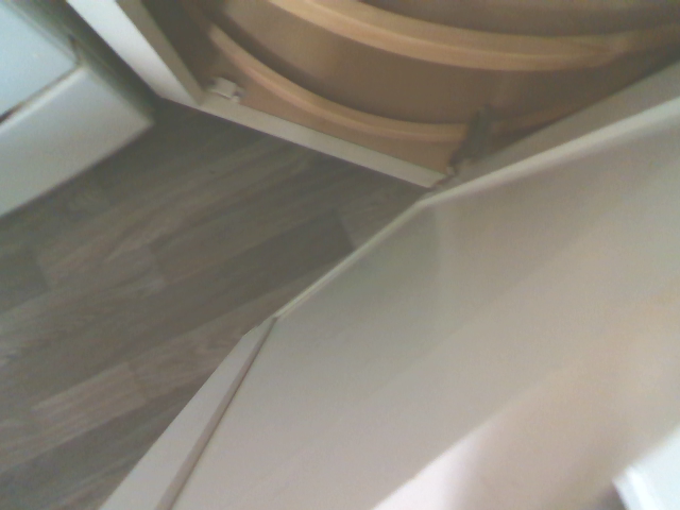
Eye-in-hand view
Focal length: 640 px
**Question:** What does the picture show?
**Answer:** A tilted view past a pale countertop into an open cabinet with curved, light-brown rimmed shelves, above a grey-brown plank floor.

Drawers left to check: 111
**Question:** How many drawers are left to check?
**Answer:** 111 drawers

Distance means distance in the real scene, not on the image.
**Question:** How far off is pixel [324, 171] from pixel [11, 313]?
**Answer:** 18 in

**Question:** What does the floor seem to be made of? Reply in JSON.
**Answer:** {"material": "wood or wood-look laminate"}

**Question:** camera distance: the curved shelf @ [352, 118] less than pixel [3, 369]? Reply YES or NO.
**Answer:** YES

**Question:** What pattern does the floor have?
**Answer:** Wood-grain planks

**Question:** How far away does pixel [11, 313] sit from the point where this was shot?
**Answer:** 34 in

